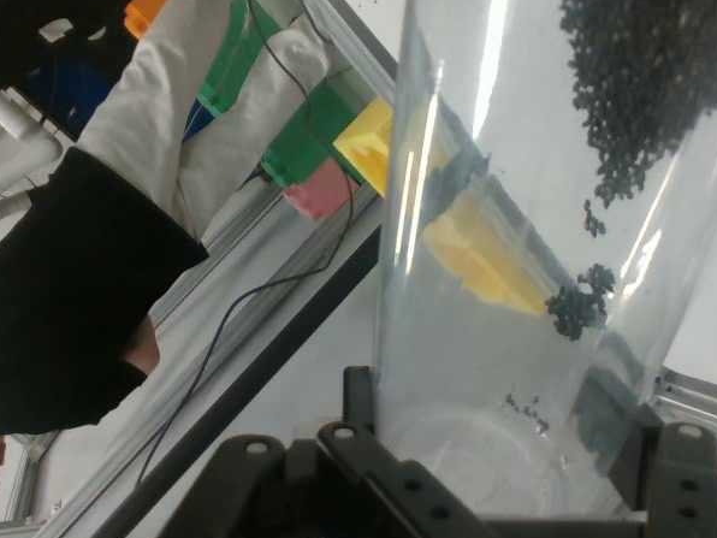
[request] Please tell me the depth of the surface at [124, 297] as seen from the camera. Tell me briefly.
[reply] Approximately 5.7 ft.
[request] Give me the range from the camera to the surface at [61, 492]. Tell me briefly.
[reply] It's about 8.0 ft away.
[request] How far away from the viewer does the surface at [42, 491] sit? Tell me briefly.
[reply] 8.7 ft.
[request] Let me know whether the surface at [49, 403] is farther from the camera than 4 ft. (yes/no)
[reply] Yes.
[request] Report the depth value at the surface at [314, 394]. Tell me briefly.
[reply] Looks like 5.2 ft.
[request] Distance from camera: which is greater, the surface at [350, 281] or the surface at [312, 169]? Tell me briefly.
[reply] The surface at [312, 169].
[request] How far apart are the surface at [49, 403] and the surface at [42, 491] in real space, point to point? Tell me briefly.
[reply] Straight line: 4.0 ft.
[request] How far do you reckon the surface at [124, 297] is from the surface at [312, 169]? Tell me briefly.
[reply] My estimate is 2.6 ft.
